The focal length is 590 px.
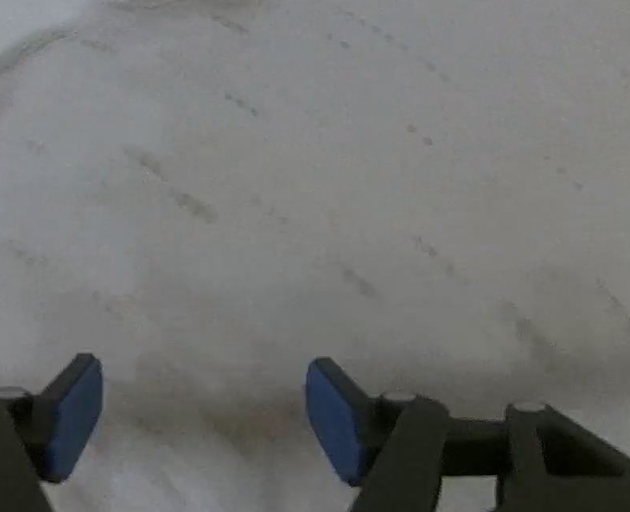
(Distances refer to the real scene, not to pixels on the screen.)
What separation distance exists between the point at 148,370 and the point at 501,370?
13.7 centimetres

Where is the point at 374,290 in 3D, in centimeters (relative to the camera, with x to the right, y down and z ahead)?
(2.3, 1.3, 23.0)

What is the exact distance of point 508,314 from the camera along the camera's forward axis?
0.21m

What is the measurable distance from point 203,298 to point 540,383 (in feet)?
0.46

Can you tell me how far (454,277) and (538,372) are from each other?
50mm

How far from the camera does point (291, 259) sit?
9.72 inches

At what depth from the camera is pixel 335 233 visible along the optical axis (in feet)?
0.82

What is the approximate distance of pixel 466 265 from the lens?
22.6 centimetres

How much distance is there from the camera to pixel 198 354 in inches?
9.11

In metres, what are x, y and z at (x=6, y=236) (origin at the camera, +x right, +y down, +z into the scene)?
(-0.173, -0.011, 0.302)

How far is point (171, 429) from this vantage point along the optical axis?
216 millimetres

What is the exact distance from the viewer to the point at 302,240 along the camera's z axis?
0.826 ft

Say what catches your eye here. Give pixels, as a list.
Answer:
- garment [348,156]

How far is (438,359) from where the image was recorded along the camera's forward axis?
8.18 inches
